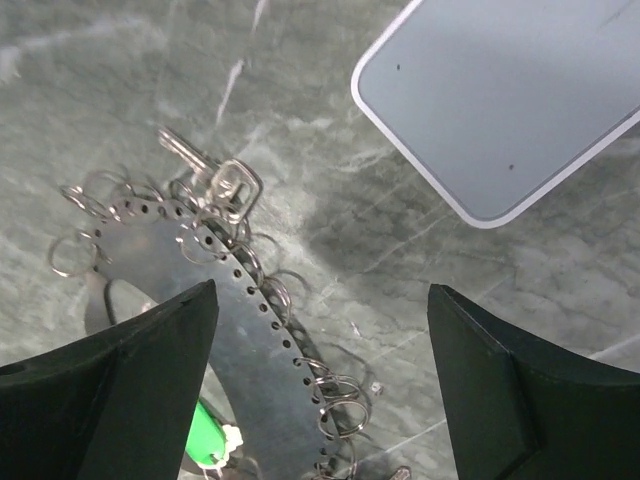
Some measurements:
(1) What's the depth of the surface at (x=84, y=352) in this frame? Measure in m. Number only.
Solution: 0.089
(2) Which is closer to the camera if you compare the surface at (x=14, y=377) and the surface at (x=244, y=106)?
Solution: surface at (x=14, y=377)
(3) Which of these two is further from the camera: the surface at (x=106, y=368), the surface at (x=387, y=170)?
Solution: surface at (x=387, y=170)
